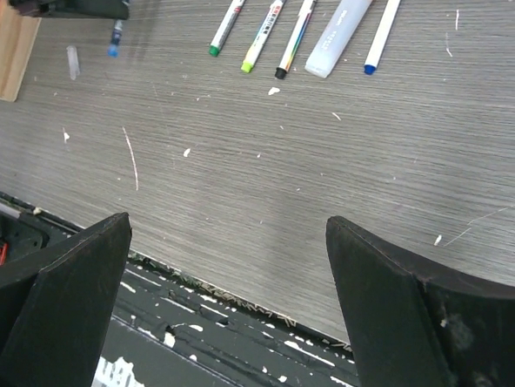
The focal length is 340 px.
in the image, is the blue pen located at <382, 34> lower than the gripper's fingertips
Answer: no
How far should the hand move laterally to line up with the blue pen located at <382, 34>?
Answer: right: 12.5 centimetres
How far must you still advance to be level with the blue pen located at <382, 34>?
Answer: 18.8 centimetres
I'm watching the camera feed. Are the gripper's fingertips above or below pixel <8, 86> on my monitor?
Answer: below
